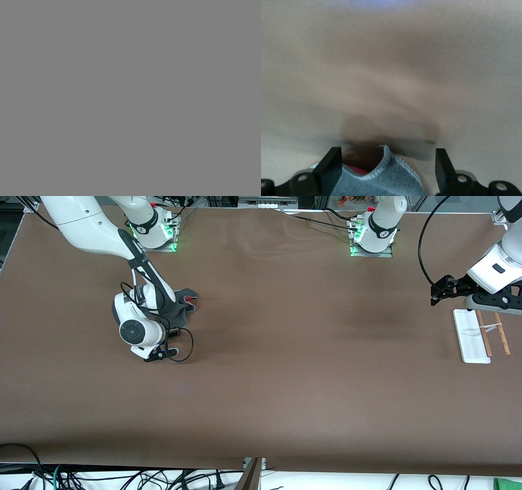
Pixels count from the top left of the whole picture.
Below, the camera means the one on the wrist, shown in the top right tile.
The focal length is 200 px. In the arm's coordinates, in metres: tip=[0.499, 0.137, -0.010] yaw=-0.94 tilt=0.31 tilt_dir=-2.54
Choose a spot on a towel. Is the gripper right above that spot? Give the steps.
Towel: at (379, 186)
Going straight down, the gripper lands at: (390, 154)
Error right in the image ≈ -0.008 m
Error up in the image ≈ -0.015 m
Image right, in the arm's axes = (cos(yaw), sin(yaw)) = (cos(-0.94), sin(-0.94)) = (0.590, -0.808)
Image up, in the arm's axes = (-sin(yaw), cos(yaw)) = (0.808, 0.590)
Move = error right × image right + error up × image up = -0.008 × (0.590, -0.808) + (-0.015) × (0.808, 0.590) = (-0.017, -0.002) m
Goal = tip + move = (0.499, 0.137) + (-0.017, -0.002) = (0.482, 0.135) m
Distance to move = √((-0.017)² + (-0.002)²) = 0.017 m
Lined up (within 0.02 m)? 0.017 < 0.02, so yes
